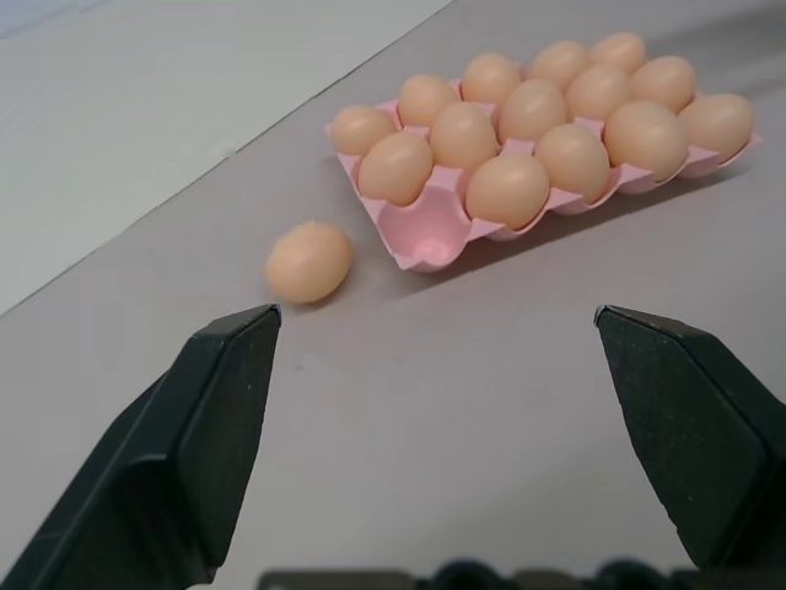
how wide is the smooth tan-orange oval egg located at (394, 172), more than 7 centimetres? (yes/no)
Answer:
No
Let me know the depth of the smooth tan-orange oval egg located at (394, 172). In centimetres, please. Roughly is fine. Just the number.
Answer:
26
